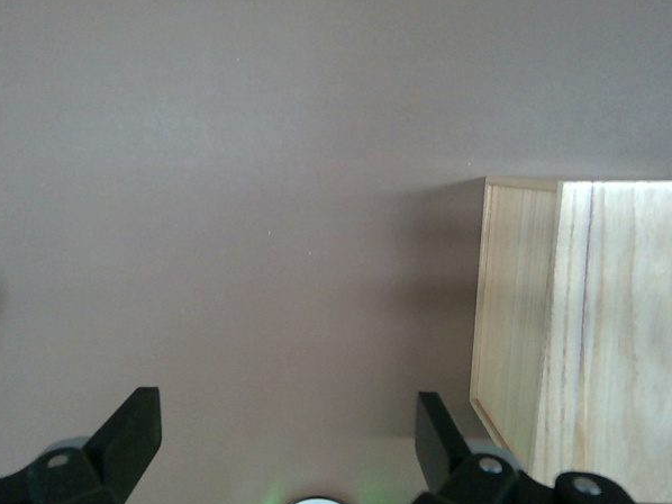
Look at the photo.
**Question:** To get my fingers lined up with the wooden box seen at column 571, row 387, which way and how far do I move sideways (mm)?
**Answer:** Just about 273 mm to the right.

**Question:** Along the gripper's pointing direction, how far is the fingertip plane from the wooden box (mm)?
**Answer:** 273 mm in the pointing direction.

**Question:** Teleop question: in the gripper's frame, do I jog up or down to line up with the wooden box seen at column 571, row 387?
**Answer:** Go down.

